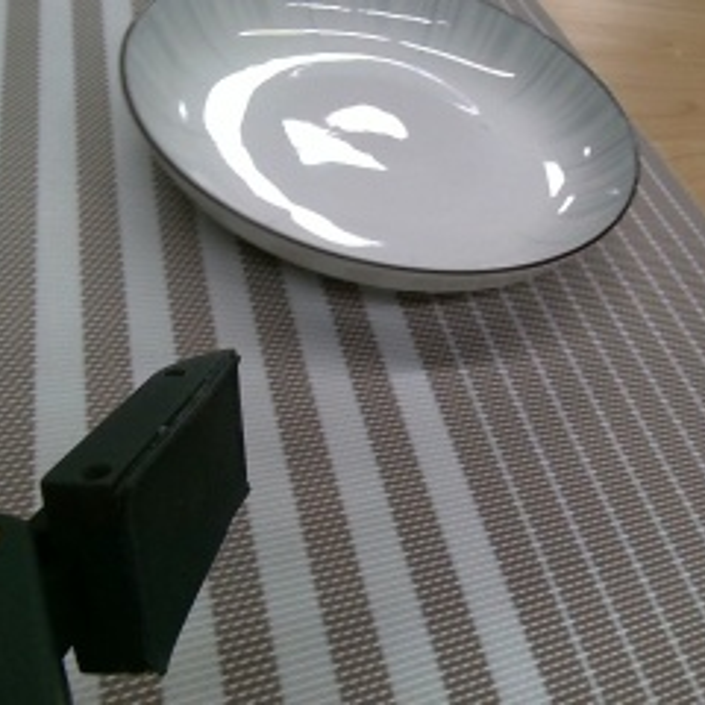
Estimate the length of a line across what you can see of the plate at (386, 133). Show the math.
Actual span ≈ 16.4 cm
Opposite edges: (154, 145), (633, 145)
Span in the image = 633 − 154 = 479 px
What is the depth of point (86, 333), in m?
0.170
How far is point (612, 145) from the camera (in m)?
0.239
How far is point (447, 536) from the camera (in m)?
0.161
